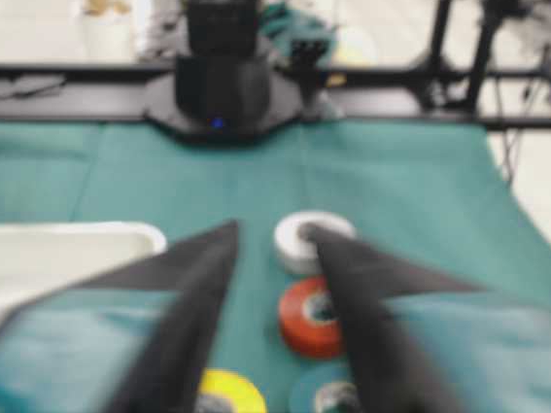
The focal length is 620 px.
pixel (25, 159) → pixel (372, 109) length (centimetres): 43.2
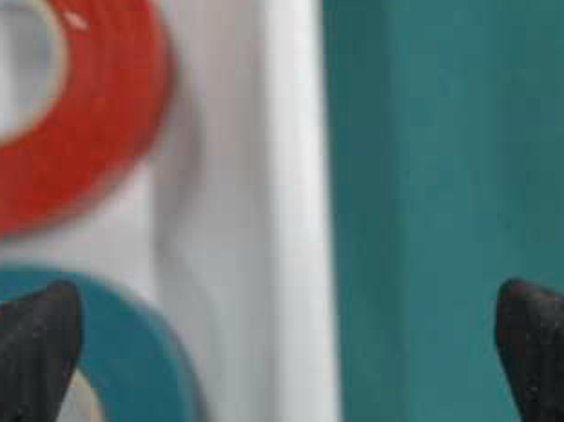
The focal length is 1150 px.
pixel (29, 310) → pixel (187, 272) length (centimetres): 10.5
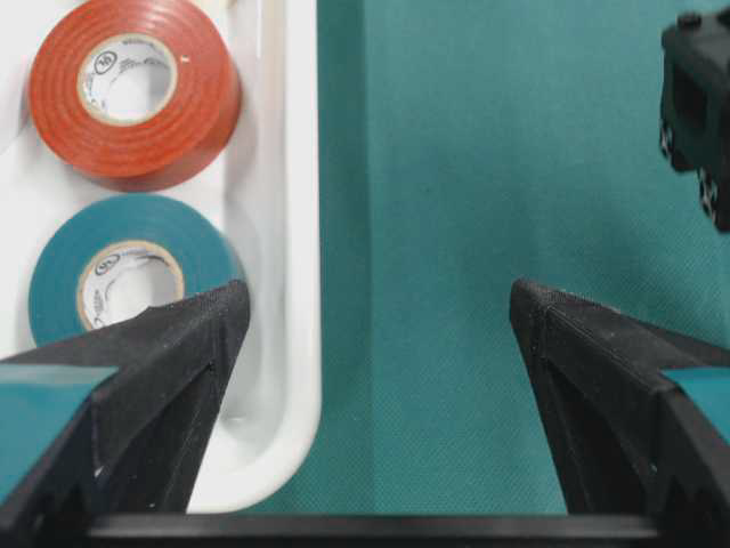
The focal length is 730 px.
pixel (416, 295) → pixel (128, 30) length (centimetres): 14.2
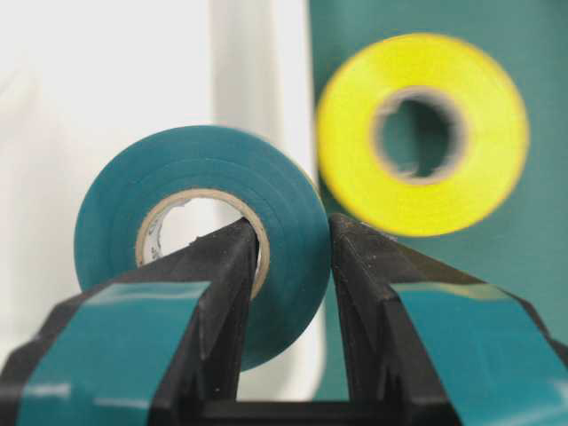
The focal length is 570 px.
pixel (548, 265) → pixel (455, 382) length (centimetres): 17.2
